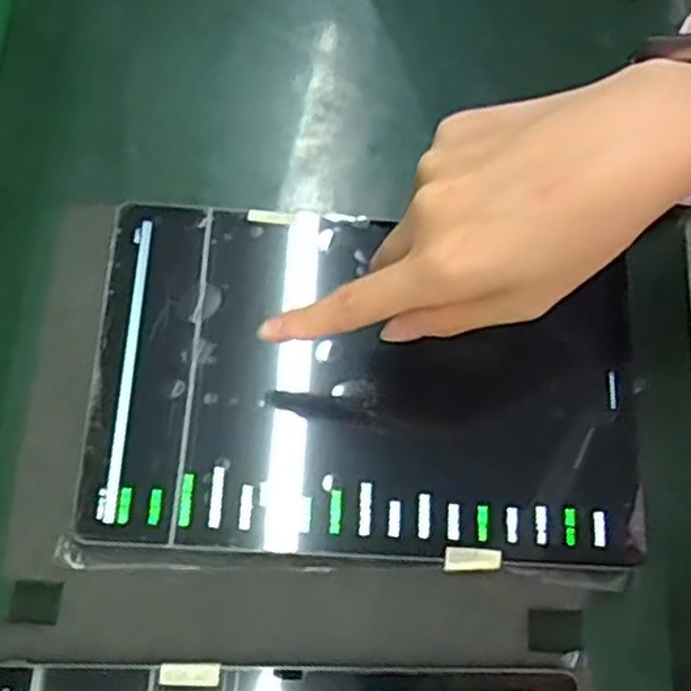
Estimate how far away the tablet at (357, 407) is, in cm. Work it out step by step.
Opposite edges: (95, 376), (634, 403)
Real size ≈ 25.5 cm
Size in pixels = √((634 - 95)² + (403 - 376)²) = 540 px
Focal length ≈ 840 px
Depth = focal length × real size / size in pixels = 840 × 25.5 / 540 = 39.7 cm
